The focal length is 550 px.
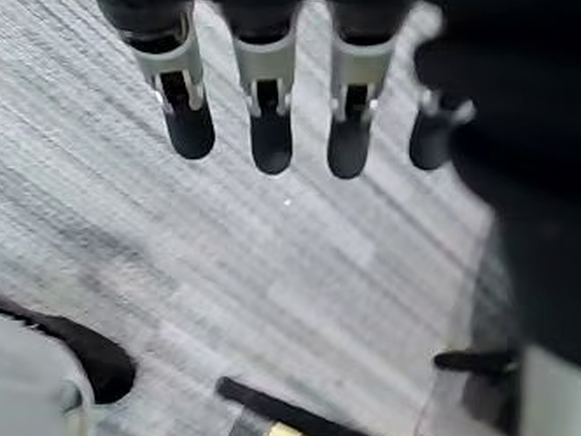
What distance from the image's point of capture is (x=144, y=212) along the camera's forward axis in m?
0.570

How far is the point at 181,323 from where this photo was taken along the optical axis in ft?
1.883

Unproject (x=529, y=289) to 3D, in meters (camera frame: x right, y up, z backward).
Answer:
(0.028, -0.008, -0.061)

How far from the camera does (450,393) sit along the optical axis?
2.292ft

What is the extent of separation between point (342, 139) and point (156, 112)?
1.456 feet

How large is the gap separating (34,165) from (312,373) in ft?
1.176

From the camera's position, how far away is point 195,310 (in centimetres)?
58.1

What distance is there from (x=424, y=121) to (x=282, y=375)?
1.651ft

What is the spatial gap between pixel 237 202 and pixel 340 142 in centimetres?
43.7

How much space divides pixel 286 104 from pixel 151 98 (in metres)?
0.434

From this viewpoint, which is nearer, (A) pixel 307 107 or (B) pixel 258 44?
(B) pixel 258 44

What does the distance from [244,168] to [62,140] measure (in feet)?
0.575

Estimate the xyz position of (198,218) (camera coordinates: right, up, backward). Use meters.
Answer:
(-0.095, -0.001, -0.589)

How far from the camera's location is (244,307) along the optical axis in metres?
0.601

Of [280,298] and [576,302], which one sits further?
[280,298]

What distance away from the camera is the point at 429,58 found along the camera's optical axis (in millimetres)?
60

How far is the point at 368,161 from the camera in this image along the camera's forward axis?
0.675 meters

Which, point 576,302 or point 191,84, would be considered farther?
point 191,84

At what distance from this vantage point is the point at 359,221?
0.663 metres

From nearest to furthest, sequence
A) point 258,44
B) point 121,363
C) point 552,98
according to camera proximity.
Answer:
1. point 552,98
2. point 258,44
3. point 121,363

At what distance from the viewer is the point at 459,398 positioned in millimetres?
699

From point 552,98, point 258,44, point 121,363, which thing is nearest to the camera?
point 552,98

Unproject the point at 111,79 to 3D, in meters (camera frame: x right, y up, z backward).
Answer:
(-0.173, 0.134, -0.569)
